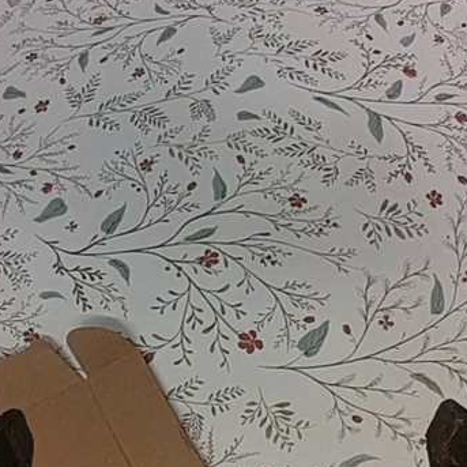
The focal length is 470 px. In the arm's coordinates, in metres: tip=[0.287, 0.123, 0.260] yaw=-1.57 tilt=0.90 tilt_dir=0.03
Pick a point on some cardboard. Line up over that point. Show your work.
Cardboard: pixel (117, 463)
Where the gripper would land: (243, 422)
Gap right in the image ≈ -0.095 m
Gap up in the image ≈ -0.035 m
Image right, in the arm's axes = (cos(yaw), sin(yaw)) = (cos(-1.57), sin(-1.57)) = (0.001, -1.000)
Image up, in the arm's axes = (-sin(yaw), cos(yaw)) = (1.000, 0.001)
Move = gap right × image right + gap up × image up = -0.095 × (0.001, -1.000) + (-0.035) × (1.000, 0.001) = (-0.035, 0.095) m
Target = tip + move = (0.287, 0.123) + (-0.035, 0.095) = (0.252, 0.218) m
Length of the move = √((-0.035)² + 0.095²) = 0.101 m
Lined up before moving (within 0.02 m)? 0.101 ≥ 0.02, so no
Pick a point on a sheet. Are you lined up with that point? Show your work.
Sheet: pixel (251, 170)
Where the gripper would land: (243, 422)
Gap right in the image ≈ 0.014 m
Gap up in the image ≈ 0.211 m
Image right, in the arm's axes = (cos(yaw), sin(yaw)) = (cos(-1.57), sin(-1.57)) = (0.001, -1.000)
Image up, in the arm's axes = (-sin(yaw), cos(yaw)) = (1.000, 0.001)
Move = gap right × image right + gap up × image up = 0.014 × (0.001, -1.000) + 0.211 × (1.000, 0.001) = (0.211, -0.014) m
Target = tip + move = (0.287, 0.123) + (0.211, -0.014) = (0.498, 0.109) m
Length of the move = √(0.211² + (-0.014)²) = 0.211 m
Lined up (within 0.02 m)? 0.211 ≥ 0.02, so no
